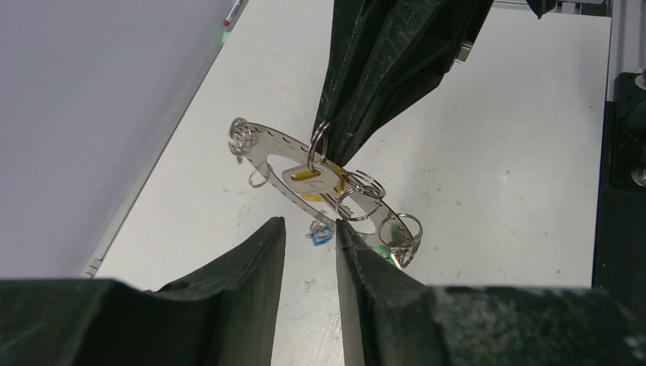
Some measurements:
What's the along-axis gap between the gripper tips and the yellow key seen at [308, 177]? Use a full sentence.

To be level with the yellow key seen at [308, 177], the gripper must still advance 2.0 centimeters.

